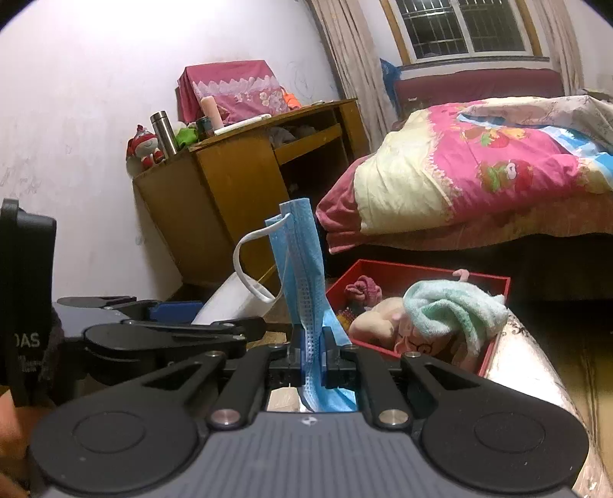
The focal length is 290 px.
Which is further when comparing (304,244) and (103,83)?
(103,83)

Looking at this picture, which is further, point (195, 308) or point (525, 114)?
point (525, 114)

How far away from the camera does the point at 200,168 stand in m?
0.763

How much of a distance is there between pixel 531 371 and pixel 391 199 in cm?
37.4

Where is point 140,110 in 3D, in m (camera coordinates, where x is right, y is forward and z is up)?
(-0.737, 0.945, 0.680)

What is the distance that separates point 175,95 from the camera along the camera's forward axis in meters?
1.082

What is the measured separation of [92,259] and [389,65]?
9.267 feet

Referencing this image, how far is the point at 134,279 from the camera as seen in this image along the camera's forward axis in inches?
39.93

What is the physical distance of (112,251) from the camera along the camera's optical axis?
0.922m

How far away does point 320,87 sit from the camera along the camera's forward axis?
2234 mm

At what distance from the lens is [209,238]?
3.046ft

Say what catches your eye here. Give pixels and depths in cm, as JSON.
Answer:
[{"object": "mint towel", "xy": [452, 307], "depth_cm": 28.9}, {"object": "pale plush toy", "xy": [374, 318], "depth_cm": 37.2}, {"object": "red box", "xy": [486, 360], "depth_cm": 25.6}, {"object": "shiny floral tablecloth", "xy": [533, 368], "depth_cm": 27.7}, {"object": "blue face mask", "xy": [303, 276], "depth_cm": 13.5}]

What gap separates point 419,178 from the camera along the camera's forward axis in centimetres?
47.2

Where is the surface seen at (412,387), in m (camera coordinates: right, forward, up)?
(0.030, 0.074, -0.035)

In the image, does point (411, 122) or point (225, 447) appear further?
point (411, 122)

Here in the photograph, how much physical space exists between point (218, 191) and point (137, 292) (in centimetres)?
58.2

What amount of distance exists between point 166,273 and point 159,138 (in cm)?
57.4

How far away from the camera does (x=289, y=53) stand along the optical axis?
1824 mm
